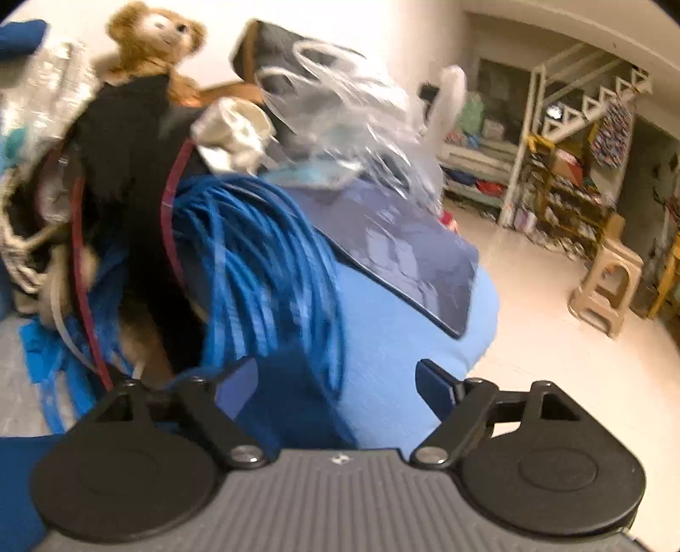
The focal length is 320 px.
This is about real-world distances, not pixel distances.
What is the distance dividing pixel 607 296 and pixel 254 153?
2067 millimetres

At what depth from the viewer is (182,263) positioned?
24.6 cm

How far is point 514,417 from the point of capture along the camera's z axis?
0.078 metres

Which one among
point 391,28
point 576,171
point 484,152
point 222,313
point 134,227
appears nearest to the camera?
point 222,313

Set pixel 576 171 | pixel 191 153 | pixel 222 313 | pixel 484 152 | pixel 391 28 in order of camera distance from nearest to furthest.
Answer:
pixel 222 313 < pixel 191 153 < pixel 391 28 < pixel 576 171 < pixel 484 152

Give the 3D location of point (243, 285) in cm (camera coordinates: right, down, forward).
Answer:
(-6.8, -0.3, 22.1)

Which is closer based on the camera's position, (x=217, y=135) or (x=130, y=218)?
(x=130, y=218)

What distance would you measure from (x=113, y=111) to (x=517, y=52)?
406.0cm

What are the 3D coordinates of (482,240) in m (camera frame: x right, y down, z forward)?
(1.147, -0.386, 2.335)

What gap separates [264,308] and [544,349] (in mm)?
1492

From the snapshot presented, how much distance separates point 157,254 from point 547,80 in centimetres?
375.1

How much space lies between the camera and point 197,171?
10.69 inches

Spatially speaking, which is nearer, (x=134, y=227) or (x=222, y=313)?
(x=222, y=313)

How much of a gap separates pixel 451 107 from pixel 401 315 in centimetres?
144.2

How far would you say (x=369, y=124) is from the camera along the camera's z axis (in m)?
0.491

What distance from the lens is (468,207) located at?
2917 mm

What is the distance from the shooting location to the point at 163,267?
240mm

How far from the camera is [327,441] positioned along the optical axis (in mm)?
171

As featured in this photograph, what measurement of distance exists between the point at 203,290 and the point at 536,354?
144.4 centimetres

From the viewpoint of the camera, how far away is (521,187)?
100.91 inches

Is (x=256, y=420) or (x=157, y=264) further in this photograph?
(x=157, y=264)

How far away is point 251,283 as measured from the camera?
22.4 centimetres

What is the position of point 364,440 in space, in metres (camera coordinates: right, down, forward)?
(0.019, 0.112, 0.215)
